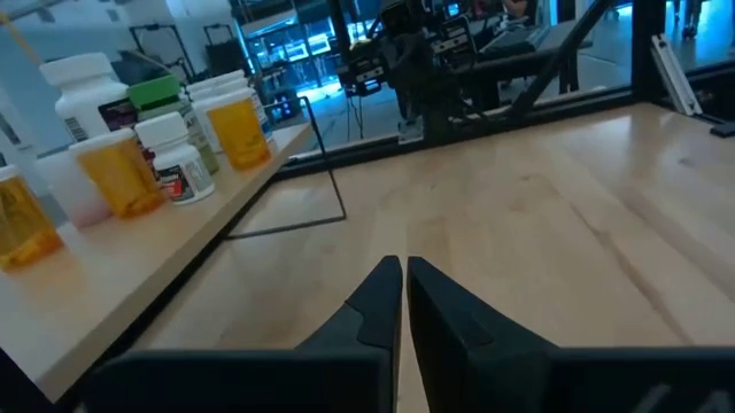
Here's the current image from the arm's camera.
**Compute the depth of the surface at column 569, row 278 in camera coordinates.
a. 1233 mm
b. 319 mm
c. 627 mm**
b

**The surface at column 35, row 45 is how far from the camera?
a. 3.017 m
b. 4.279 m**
b

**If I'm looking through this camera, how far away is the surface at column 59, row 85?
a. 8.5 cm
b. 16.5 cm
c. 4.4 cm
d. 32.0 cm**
d

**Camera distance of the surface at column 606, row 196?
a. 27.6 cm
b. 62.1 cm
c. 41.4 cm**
c

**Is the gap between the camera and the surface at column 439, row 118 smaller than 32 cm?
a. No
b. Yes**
a

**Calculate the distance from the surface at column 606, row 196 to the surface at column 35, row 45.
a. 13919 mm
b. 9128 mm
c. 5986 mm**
c

